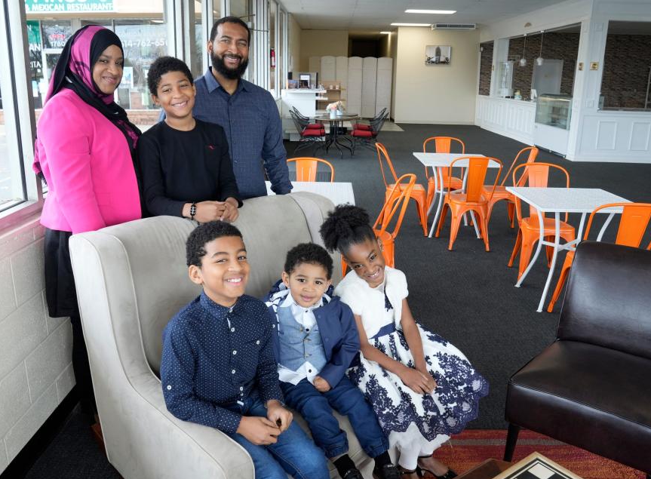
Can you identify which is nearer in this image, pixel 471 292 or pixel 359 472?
pixel 359 472

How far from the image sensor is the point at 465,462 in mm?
2250

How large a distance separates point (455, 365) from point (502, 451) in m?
0.56

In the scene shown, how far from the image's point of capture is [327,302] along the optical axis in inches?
78.5

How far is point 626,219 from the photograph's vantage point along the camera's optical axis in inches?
132

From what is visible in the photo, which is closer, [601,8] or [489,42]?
[601,8]

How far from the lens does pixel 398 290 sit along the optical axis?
7.08ft

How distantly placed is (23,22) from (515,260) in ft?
13.4

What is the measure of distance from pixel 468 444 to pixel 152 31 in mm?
3681

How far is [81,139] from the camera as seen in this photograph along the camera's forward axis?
1957 millimetres

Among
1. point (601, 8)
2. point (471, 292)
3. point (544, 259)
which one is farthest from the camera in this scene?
point (601, 8)

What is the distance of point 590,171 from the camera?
9265 millimetres

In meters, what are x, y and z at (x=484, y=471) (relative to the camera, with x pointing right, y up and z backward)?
(0.47, -0.69, -1.65)

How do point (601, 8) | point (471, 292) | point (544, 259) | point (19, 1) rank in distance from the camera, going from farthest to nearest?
point (601, 8)
point (544, 259)
point (471, 292)
point (19, 1)

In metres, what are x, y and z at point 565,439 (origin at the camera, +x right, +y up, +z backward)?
(0.87, -0.72, -2.02)

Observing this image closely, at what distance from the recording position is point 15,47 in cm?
211

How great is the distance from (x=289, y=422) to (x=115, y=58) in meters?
1.45

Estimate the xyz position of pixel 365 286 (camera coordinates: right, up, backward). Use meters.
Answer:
(0.15, -0.18, -2.10)

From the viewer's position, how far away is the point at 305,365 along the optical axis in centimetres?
194

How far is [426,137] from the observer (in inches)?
537

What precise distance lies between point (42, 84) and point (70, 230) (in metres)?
0.82

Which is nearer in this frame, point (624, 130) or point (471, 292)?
point (471, 292)

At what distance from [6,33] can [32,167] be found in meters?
0.50
